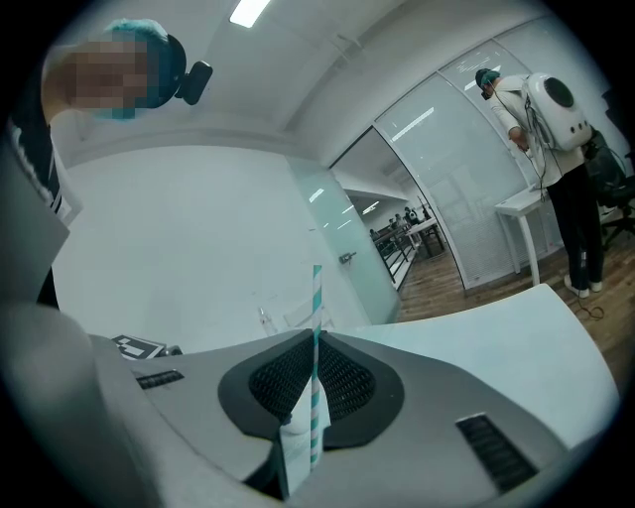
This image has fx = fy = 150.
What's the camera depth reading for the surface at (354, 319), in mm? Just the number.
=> 1285
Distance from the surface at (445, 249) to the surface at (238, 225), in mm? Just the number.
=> 3723
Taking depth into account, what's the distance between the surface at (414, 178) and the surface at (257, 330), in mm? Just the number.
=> 1966
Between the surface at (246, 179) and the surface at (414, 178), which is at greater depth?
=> surface at (414, 178)
